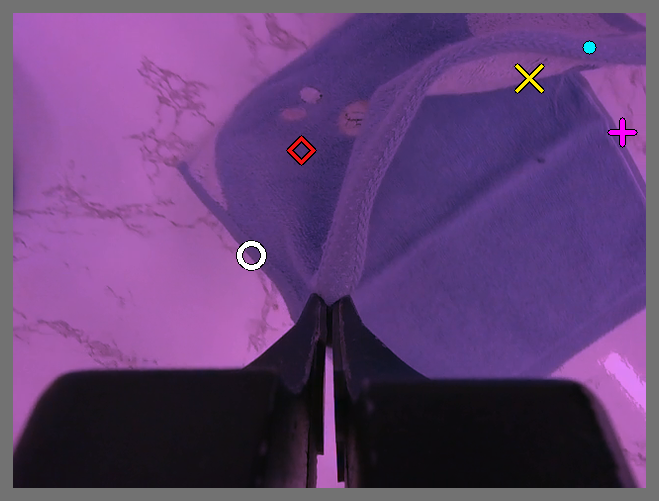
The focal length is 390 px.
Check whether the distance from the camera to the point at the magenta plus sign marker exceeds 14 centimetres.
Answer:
Yep
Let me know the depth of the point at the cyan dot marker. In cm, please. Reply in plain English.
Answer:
About 21.0 centimetres from the camera.
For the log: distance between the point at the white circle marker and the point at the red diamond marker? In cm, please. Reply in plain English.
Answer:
Roughly 8.1 centimetres in a straight line.
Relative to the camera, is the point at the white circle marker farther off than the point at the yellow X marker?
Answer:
Yep
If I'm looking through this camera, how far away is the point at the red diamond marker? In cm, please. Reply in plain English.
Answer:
Depth: 25.2 centimetres.
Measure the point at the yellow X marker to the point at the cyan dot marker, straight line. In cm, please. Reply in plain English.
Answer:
Somewhere around 3.2 centimetres.
